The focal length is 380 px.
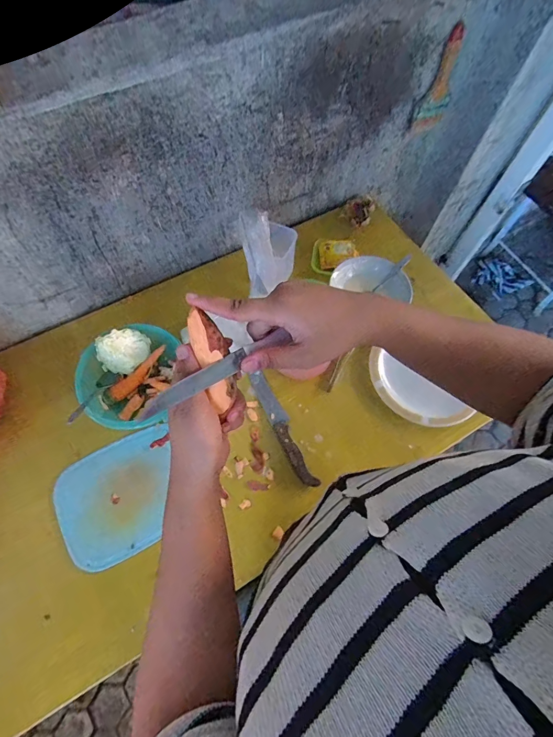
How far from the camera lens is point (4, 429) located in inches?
26.34

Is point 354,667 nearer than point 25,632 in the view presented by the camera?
Yes

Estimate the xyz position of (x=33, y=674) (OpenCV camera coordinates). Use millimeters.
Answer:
(-348, 438, 540)

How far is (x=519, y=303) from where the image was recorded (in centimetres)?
173.2

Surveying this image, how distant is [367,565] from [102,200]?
651 millimetres

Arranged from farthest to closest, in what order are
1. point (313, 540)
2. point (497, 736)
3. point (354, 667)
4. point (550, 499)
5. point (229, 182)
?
point (229, 182) > point (313, 540) > point (550, 499) > point (354, 667) > point (497, 736)

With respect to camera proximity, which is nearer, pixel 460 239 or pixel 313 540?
pixel 313 540

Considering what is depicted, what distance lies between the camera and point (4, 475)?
636 millimetres

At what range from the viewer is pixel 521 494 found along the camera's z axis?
0.23 meters

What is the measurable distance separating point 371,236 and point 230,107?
419 millimetres

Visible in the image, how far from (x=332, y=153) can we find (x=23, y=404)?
0.80 m

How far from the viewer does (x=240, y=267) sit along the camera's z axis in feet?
2.88

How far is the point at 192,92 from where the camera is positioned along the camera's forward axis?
556mm

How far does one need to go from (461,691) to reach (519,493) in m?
0.11

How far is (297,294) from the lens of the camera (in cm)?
32.3

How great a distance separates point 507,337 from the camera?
362mm

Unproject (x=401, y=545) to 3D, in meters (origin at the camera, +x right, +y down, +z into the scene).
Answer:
(0.078, 0.110, 0.234)

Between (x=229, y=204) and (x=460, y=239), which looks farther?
(x=460, y=239)

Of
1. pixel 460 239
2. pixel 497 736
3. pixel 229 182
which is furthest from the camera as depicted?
pixel 460 239

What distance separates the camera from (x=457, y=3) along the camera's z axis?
0.66 metres

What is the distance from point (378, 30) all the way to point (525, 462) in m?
0.73

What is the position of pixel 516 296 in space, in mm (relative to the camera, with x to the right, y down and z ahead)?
(1093, -328, 1715)

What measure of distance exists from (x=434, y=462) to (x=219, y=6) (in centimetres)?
63.6
